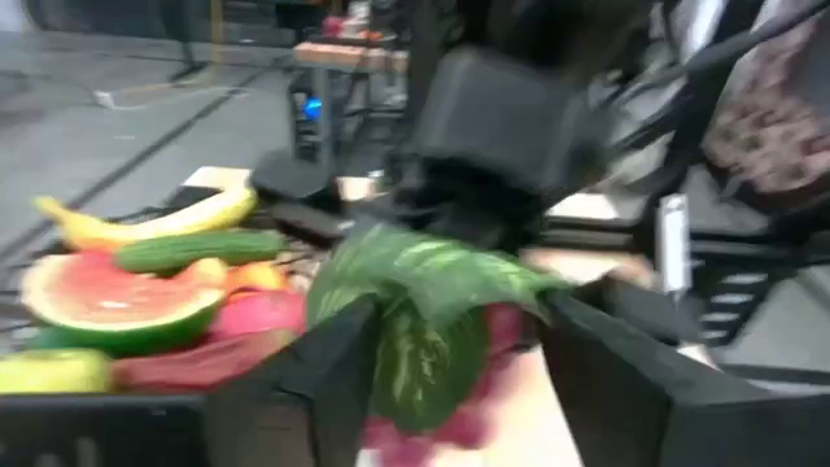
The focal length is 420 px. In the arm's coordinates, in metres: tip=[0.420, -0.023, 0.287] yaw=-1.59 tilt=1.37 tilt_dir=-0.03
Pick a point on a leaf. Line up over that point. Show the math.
Leaf: pixel (428, 292)
Spot straight below the gripper: (458, 311)
Gap right in the picture ≈ -0.008 m
Gap up in the picture ≈ 0.003 m
Picture right, in the arm's axes = (cos(yaw), sin(yaw)) = (cos(-1.59), sin(-1.59)) = (-0.019, -1.000)
Picture up, in the arm's axes = (-sin(yaw), cos(yaw)) = (1.000, -0.019)
Move = gap right × picture right + gap up × picture up = -0.008 × (-0.019, -1.000) + 0.003 × (1.000, -0.019) = (0.003, 0.008) m
New position = tip + move = (0.420, -0.023) + (0.003, 0.008) = (0.423, -0.015) m
Length of the move = √(0.003² + 0.008²) = 0.009 m
Lined up to begin with (within 0.02 m)? 0.009 < 0.02, so yes
